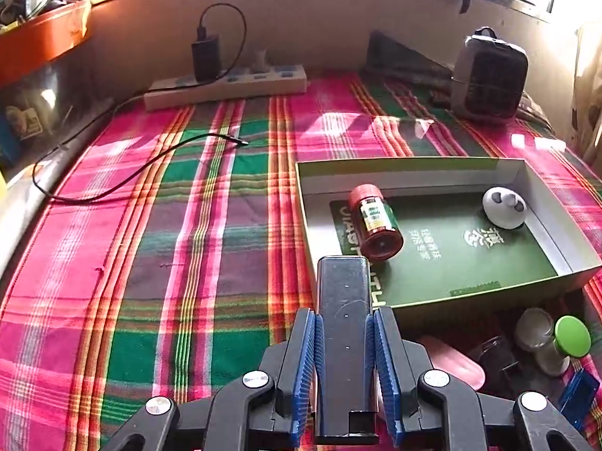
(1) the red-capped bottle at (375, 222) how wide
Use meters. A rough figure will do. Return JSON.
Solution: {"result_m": 0.03}
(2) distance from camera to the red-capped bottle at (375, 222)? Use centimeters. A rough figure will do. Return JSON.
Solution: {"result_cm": 22}
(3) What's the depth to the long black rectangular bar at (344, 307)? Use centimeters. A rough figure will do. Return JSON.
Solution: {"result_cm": 12}
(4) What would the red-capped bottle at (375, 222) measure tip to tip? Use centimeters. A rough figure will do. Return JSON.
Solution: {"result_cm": 6}
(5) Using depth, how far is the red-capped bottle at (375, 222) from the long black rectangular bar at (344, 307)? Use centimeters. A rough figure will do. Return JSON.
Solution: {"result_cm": 11}
